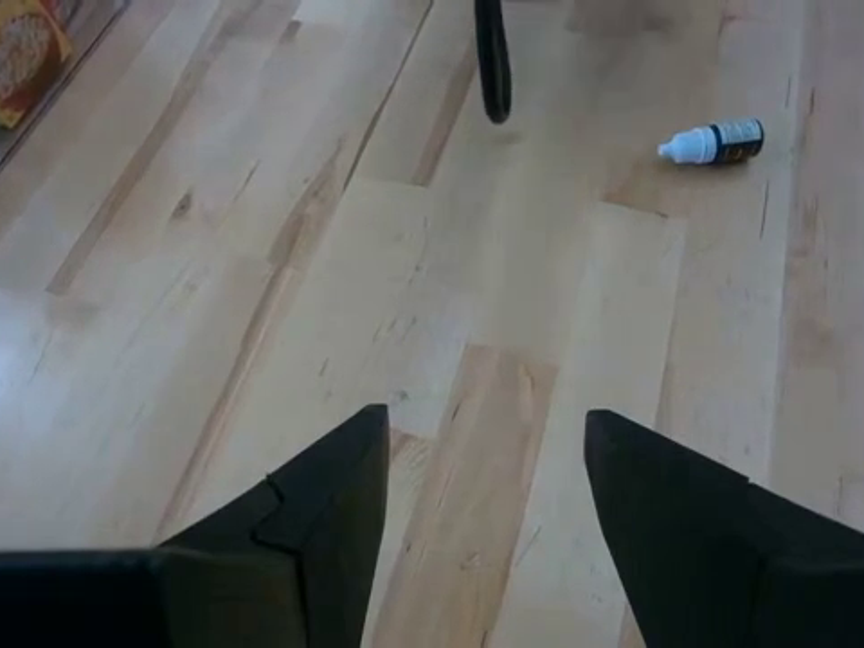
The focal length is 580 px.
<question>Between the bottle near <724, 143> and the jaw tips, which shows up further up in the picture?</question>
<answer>the bottle near <724, 143></answer>
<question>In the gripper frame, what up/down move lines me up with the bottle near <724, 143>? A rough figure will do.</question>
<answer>up by 2 in</answer>
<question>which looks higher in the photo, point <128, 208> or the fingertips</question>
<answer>point <128, 208></answer>
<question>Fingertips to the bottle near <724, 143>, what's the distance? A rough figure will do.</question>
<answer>10 in</answer>
